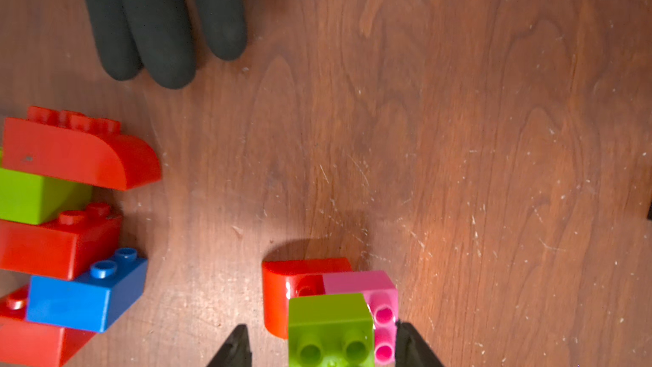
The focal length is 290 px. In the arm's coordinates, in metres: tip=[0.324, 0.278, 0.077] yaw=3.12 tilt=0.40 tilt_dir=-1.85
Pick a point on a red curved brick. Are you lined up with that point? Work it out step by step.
Red curved brick: at (280, 294)
Going straight down, the gripper lands at: (327, 339)
Gap right in the picture ≈ -0.019 m
Gap up in the picture ≈ -0.006 m, ignoring height (the point only appears above the landing spot because of the viewpoint)
Picture right, in the arm's axes = (cos(yaw), sin(yaw)) = (cos(3.12), sin(3.12)) = (-1.000, 0.022)
Picture up, in the arm's axes = (-sin(yaw), cos(yaw)) = (-0.022, -1.000)
Move = gap right × picture right + gap up × picture up = -0.019 × (-1.000, 0.022) + (-0.006) × (-0.022, -1.000) = (0.019, 0.006) m
Target = tip + move = (0.324, 0.278) + (0.019, 0.006) = (0.343, 0.284) m
Length of the move = √(0.019² + 0.006²) = 0.01992 m
Lined up (within 0.02 m)? 0.01992 < 0.02, so yes
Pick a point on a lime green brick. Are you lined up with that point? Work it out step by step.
Lime green brick: at (330, 353)
Going straight down, the gripper lands at: (327, 339)
Gap right in the picture ≈ 0.001 m
Gap up in the picture ≈ -0.004 m
Picture right, in the arm's axes = (cos(yaw), sin(yaw)) = (cos(3.12), sin(3.12)) = (-1.000, 0.022)
Picture up, in the arm's axes = (-sin(yaw), cos(yaw)) = (-0.022, -1.000)
Move = gap right × picture right + gap up × picture up = 0.001 × (-1.000, 0.022) + (-0.004) × (-0.022, -1.000) = (-0.001, 0.004) m
Target = tip + move = (0.324, 0.278) + (-0.001, 0.004) = (0.323, 0.282) m
Length of the move = √((-0.001)² + 0.004²) = 0.004 m
Lined up (within 0.02 m)? 0.004 < 0.02, so yes
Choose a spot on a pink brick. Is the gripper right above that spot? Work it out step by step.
Pink brick: at (380, 303)
Going straight down, the gripper lands at: (327, 339)
Gap right in the picture ≈ 0.025 m
Gap up in the picture ≈ -0.001 m
Picture right, in the arm's axes = (cos(yaw), sin(yaw)) = (cos(3.12), sin(3.12)) = (-1.000, 0.022)
Picture up, in the arm's axes = (-sin(yaw), cos(yaw)) = (-0.022, -1.000)
Move = gap right × picture right + gap up × picture up = 0.025 × (-1.000, 0.022) + (-0.001) × (-0.022, -1.000) = (-0.025, 0.002) m
Target = tip + move = (0.324, 0.278) + (-0.025, 0.002) = (0.299, 0.280) m
Length of the move = √((-0.025)² + 0.002²) = 0.025 m
Lined up (within 0.02 m)? 0.025 ≥ 0.02, so no
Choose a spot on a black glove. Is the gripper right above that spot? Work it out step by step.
Black glove: at (161, 6)
Going straight down, the gripper lands at: (327, 339)
Gap right in the picture ≈ -0.068 m
Gap up in the picture ≈ 0.116 m
Picture right, in the arm's axes = (cos(yaw), sin(yaw)) = (cos(3.12), sin(3.12)) = (-1.000, 0.022)
Picture up, in the arm's axes = (-sin(yaw), cos(yaw)) = (-0.022, -1.000)
Move = gap right × picture right + gap up × picture up = -0.068 × (-1.000, 0.022) + 0.116 × (-0.022, -1.000) = (0.065, -0.117) m
Target = tip + move = (0.324, 0.278) + (0.065, -0.117) = (0.389, 0.161) m
Length of the move = √(0.065² + (-0.117)²) = 0.134 m
Lined up (within 0.02 m)? 0.134 ≥ 0.02, so no
